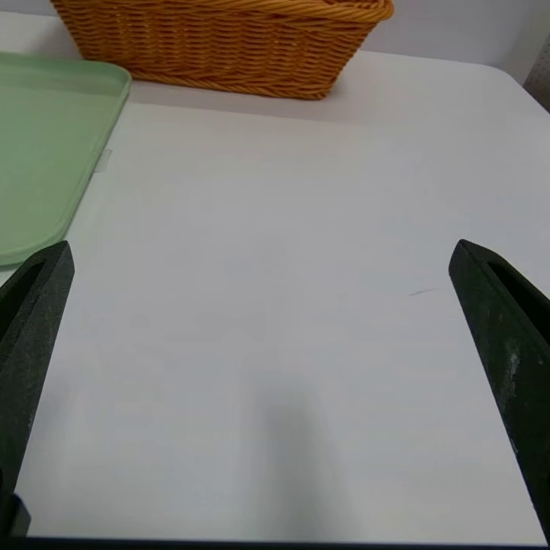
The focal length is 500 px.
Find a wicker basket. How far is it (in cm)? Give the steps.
Pixel: (272, 48)
Endpoints: (79, 49), (357, 49)
Size in pixels = 357 - 79 = 278 px
True size ~ 23.8 cm
Depth = focal length * true size / size in pixels = 500 * 23.8 / 278 = 42.8 cm
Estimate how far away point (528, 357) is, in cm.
8.6
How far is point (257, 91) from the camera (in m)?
0.448
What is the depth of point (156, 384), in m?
0.216
